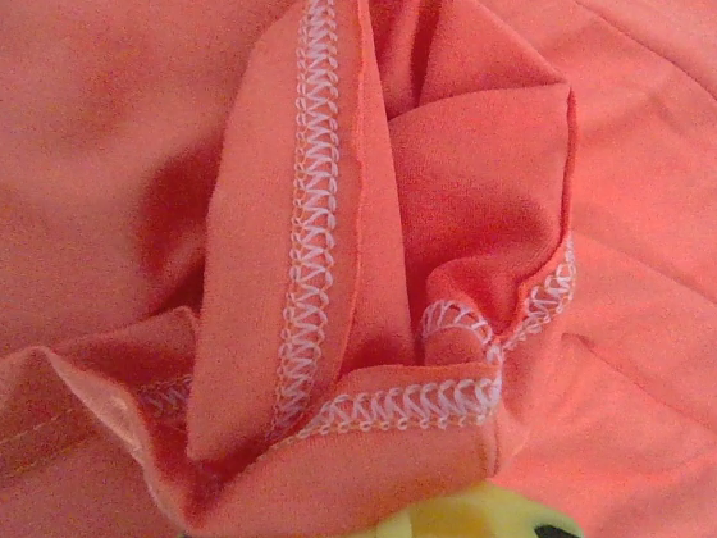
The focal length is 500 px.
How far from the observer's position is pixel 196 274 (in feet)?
0.356

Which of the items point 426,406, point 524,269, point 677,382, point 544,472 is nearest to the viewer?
point 426,406

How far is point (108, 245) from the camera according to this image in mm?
100

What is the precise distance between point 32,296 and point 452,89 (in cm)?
9.9

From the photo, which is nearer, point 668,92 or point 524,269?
point 524,269

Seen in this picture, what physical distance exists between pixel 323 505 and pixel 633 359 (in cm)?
13.4

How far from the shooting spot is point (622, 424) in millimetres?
162

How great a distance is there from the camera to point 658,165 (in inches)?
6.29

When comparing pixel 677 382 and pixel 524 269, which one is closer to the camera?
pixel 524 269

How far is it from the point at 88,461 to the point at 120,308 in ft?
0.115

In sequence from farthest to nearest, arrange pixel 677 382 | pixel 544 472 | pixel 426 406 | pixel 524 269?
pixel 677 382
pixel 544 472
pixel 524 269
pixel 426 406

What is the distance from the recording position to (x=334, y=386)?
8.3 centimetres

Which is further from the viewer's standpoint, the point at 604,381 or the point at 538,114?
the point at 604,381

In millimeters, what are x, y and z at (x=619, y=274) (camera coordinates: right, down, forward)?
(81, 2, 153)

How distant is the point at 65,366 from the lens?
92 millimetres

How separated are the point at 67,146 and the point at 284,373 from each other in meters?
0.059

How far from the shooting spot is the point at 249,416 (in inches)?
3.26

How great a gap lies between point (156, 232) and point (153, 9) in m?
0.042

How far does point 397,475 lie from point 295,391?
2.2cm

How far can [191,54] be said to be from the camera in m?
0.100

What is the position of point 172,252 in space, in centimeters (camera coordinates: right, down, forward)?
(-3.9, -0.3, 10.5)

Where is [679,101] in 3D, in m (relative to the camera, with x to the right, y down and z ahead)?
(0.102, -0.053, 0.156)

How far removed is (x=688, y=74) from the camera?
0.155 metres
